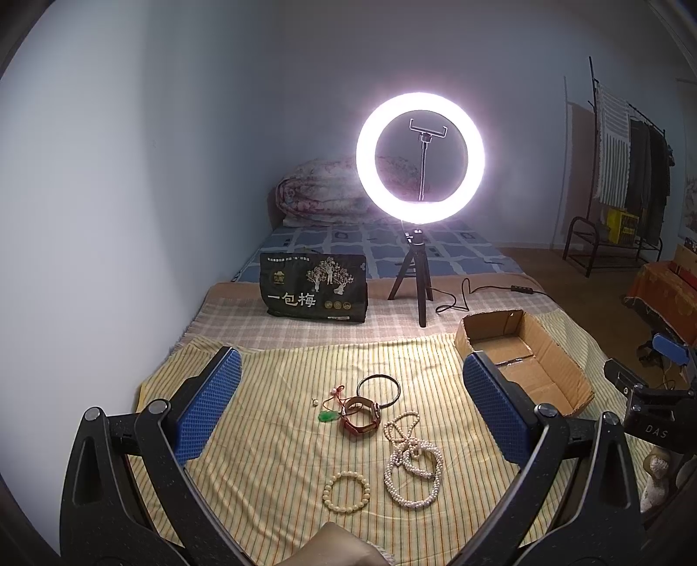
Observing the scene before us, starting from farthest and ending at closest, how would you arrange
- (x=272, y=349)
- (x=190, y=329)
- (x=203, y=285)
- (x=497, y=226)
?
1. (x=497, y=226)
2. (x=203, y=285)
3. (x=190, y=329)
4. (x=272, y=349)

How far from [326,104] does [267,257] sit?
1.330 m

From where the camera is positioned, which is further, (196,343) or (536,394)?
(196,343)

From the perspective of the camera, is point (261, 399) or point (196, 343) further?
point (196, 343)

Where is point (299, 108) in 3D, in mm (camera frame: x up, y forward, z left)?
(1040, 1438, 311)

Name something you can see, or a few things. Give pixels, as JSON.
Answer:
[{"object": "bead bracelet", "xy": [346, 494]}]

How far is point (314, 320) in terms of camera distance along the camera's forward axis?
0.591 meters

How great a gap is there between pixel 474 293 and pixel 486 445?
0.454 m

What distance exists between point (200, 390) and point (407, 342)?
1.532 feet

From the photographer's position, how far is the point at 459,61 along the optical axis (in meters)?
1.275

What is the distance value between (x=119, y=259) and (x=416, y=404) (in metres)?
0.550

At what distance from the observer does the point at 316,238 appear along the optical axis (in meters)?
1.135

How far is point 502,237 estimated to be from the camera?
188.0 centimetres

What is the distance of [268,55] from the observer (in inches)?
39.39

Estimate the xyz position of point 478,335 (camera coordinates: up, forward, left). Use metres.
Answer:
(-0.123, 0.489, -0.261)

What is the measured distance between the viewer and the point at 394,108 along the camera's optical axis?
0.396 meters

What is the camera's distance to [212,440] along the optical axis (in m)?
0.306

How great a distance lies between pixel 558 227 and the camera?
5.895 feet
